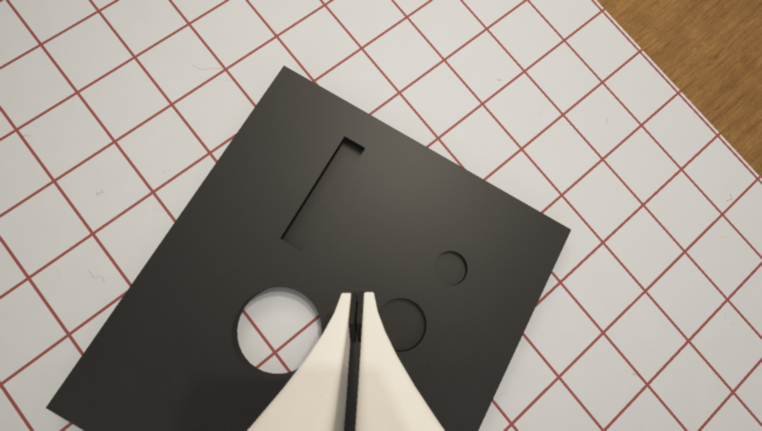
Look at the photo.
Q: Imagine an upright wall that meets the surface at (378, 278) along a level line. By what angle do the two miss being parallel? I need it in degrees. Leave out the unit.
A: 90
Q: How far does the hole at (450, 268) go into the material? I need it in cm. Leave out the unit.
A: 0.3
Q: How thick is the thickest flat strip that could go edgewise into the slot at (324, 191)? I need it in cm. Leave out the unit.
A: 1.3
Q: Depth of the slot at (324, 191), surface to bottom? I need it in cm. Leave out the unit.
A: 0.6
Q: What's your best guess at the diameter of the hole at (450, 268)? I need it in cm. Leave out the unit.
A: 1.8
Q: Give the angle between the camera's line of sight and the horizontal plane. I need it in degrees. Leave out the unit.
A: 80
